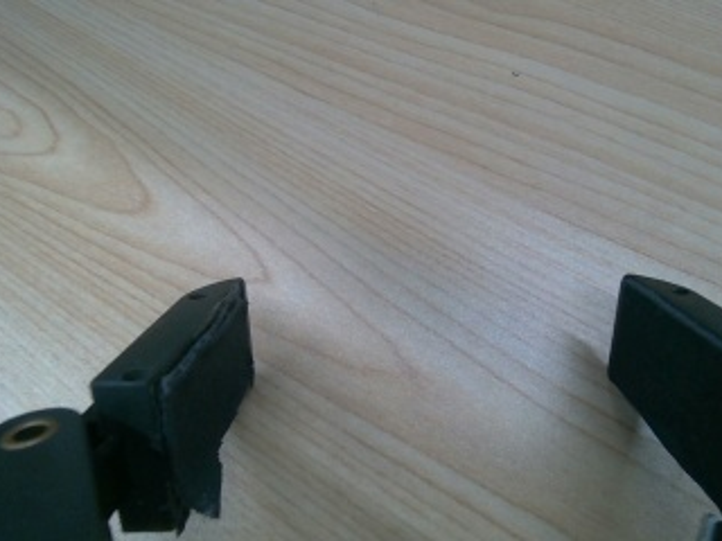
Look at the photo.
Measured in 3D, the distance from point (86, 174) to point (321, 208) is 0.066 metres.
The distance between the lens and point (468, 149) is 0.134 metres.
Point (321, 208) sits 0.127 metres from the camera.
From the viewpoint of this photo, point (562, 341) is 0.106 metres away.
The extra depth of point (86, 174) over point (89, 339) is 0.024 metres.
The distance from the camera to point (235, 181) is 0.133 metres.
Measured point to point, point (89, 339) and point (562, 341) are 0.106 metres apart.
